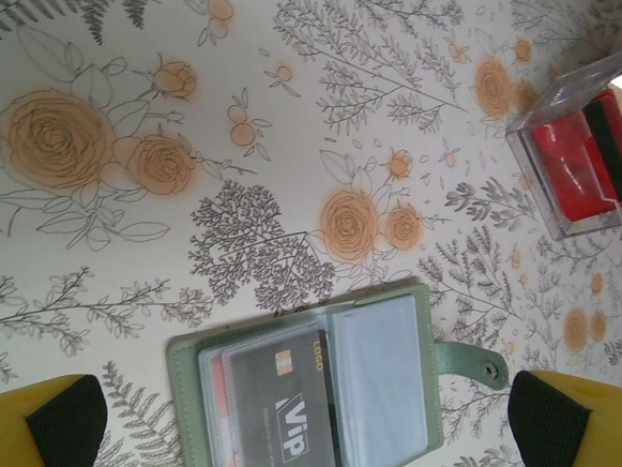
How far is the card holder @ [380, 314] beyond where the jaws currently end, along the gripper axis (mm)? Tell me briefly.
124 millimetres ahead.
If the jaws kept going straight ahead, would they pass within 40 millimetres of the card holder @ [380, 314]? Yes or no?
no
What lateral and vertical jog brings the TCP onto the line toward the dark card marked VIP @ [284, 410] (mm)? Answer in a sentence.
Move 9 millimetres to the left and 88 millimetres down to align with the dark card marked VIP @ [284, 410].
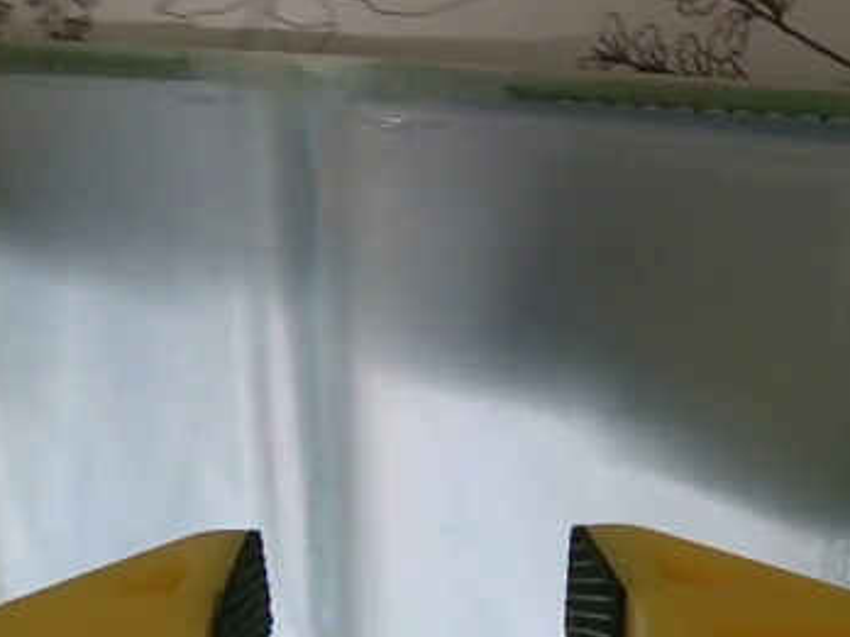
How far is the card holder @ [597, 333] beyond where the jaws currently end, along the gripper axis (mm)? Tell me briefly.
21 millimetres ahead.
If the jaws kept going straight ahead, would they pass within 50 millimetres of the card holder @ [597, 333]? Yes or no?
yes
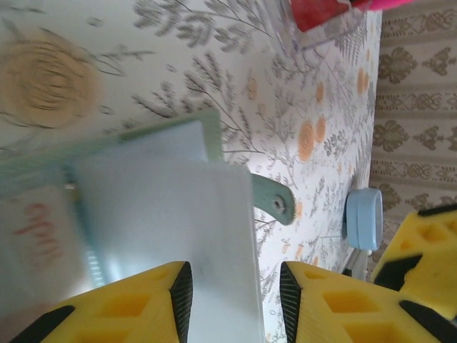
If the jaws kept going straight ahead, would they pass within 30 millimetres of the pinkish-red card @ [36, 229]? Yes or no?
no
